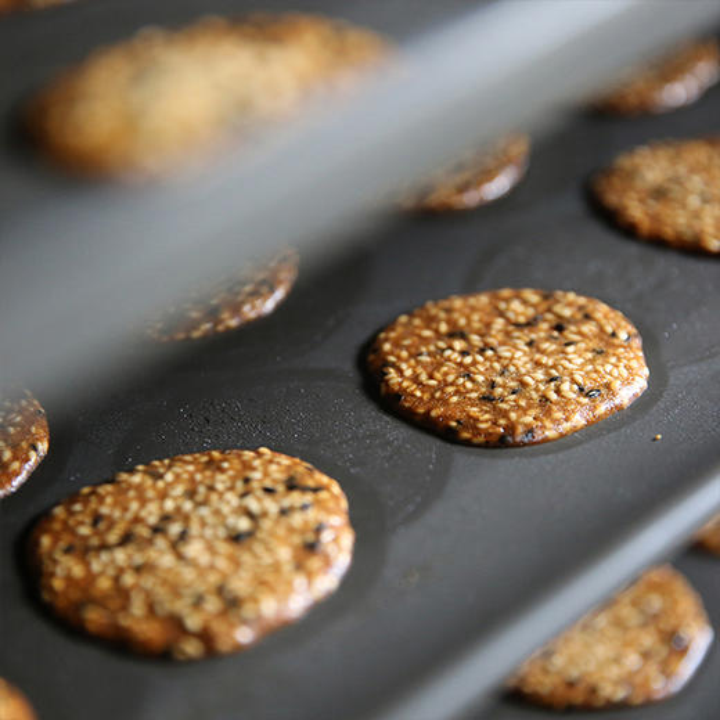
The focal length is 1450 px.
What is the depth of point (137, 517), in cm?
32.7
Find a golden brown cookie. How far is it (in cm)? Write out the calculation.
Location: (191, 89)
Edges: (33, 133), (377, 36)
Span in the image = √((377 - 33)² + (133 - 36)²) = 357 px
Physical span ≈ 6.2 cm
Depth = focal length × physical span / span in the image = 1450 × 6.2 / 357 = 25.2 cm
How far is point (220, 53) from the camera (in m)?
0.271
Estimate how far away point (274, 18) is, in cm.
28.8
